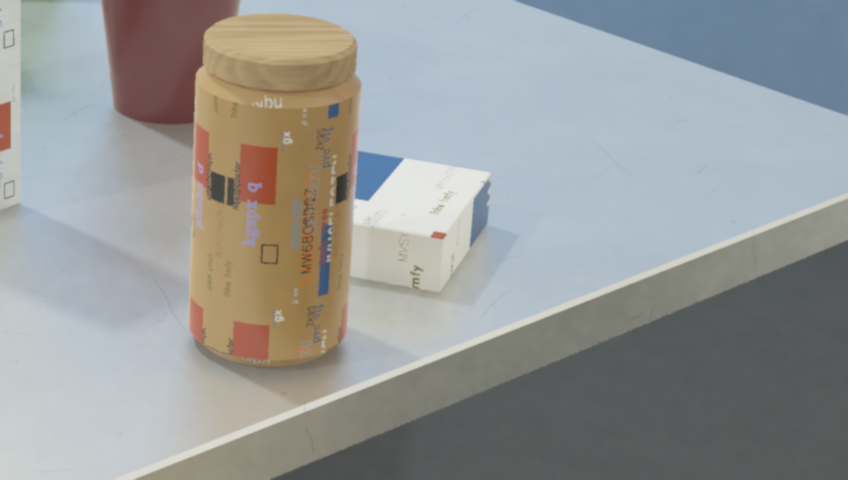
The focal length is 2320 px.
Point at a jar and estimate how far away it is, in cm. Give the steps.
Location: (273, 188)
Edges: (262, 365), (282, 14)
Span in the image = √((282 - 262)² + (365 - 14)²) = 352 px
Physical span ≈ 15.3 cm
Depth = focal length · physical span / span in the image = 2320 · 15.3 / 352 = 100.8 cm
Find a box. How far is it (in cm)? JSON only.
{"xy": [415, 219], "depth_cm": 110.7}
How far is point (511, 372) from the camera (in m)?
1.08
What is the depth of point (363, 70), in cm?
139.0
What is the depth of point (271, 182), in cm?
97.6
